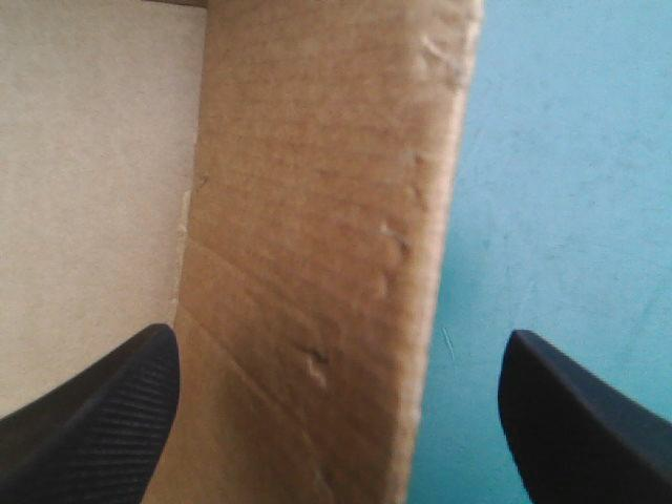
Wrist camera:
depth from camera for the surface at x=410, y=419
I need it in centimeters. 7.7 cm.
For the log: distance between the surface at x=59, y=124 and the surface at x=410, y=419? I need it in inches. 6.4 in.
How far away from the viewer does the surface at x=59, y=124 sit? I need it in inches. 7.1 in.
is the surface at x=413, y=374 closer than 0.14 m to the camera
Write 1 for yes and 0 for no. 1
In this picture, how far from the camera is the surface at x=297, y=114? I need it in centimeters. 10.6 cm.
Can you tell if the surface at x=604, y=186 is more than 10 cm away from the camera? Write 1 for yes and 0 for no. 1
